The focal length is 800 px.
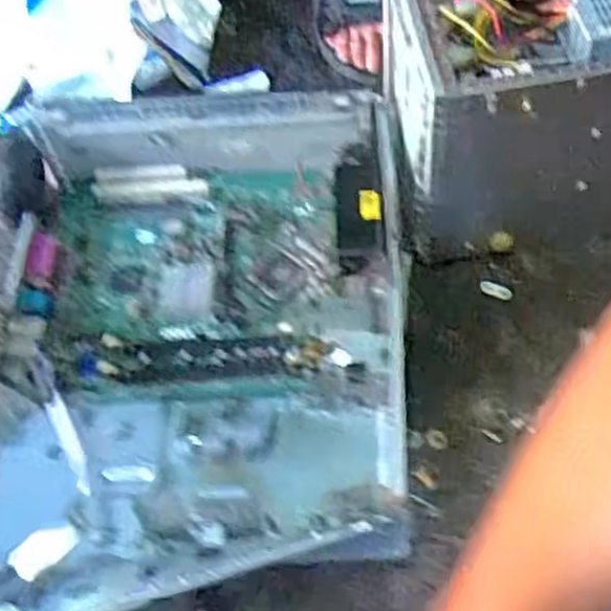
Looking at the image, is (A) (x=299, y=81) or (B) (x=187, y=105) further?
(A) (x=299, y=81)

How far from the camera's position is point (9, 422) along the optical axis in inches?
26.79

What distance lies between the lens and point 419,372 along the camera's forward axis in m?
0.656

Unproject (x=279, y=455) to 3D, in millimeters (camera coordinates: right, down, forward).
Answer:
(-20, 115, 620)

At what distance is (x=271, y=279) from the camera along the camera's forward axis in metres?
0.712

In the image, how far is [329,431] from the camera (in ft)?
2.119

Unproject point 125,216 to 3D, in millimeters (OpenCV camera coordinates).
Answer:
(-166, -82, 763)

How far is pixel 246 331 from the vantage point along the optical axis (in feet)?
2.215

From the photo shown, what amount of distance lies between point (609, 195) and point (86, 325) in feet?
1.504

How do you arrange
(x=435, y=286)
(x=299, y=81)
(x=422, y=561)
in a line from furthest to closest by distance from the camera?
(x=299, y=81) > (x=435, y=286) > (x=422, y=561)

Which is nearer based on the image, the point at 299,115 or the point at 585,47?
the point at 585,47

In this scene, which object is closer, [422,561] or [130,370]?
[422,561]

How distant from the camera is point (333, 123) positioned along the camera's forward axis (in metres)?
0.730

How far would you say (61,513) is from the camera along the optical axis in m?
0.613

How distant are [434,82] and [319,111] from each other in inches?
6.94

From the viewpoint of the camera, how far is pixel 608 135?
61.8 centimetres

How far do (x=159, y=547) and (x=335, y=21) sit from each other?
580 millimetres

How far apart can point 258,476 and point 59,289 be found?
0.837ft

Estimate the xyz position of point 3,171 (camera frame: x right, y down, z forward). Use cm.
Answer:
(-27.7, -12.4, 77.0)

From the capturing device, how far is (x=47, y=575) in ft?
1.801

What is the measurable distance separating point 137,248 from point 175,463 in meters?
0.215

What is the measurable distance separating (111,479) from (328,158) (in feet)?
1.133

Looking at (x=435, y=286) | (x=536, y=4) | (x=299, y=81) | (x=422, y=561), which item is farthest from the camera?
(x=299, y=81)
